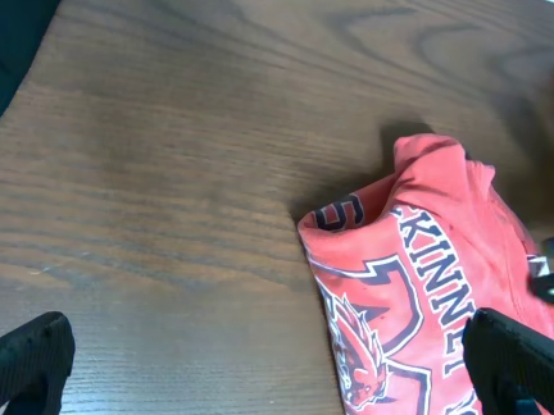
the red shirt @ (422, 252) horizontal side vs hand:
right
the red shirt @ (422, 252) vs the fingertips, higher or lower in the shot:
higher
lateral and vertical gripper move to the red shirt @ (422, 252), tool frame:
10.5 centimeters right, 9.6 centimeters down
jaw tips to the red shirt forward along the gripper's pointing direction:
16.7 centimeters
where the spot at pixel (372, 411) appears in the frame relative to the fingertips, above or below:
below
